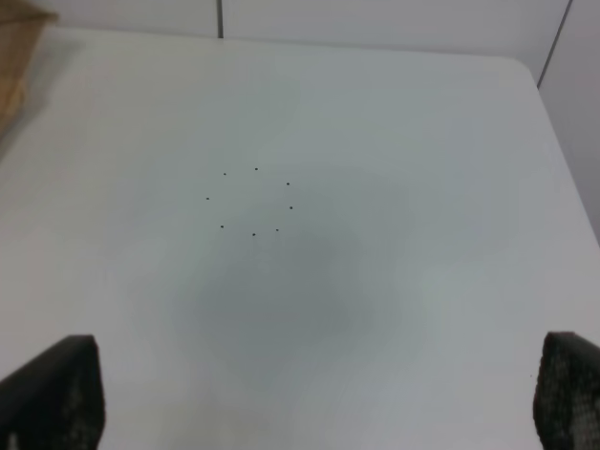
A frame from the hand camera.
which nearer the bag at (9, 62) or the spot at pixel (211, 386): spot at pixel (211, 386)
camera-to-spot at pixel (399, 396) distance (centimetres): 41
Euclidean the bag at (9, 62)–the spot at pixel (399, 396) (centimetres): 50
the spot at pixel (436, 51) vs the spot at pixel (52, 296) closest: spot at pixel (52, 296)
